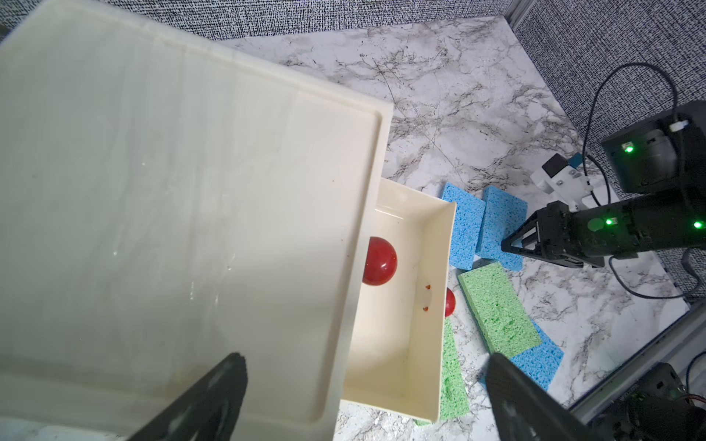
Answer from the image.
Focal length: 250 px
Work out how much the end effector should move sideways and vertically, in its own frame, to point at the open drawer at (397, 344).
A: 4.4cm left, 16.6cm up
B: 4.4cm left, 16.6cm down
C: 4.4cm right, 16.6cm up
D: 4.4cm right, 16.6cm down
D
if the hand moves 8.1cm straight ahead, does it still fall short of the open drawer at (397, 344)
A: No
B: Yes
B
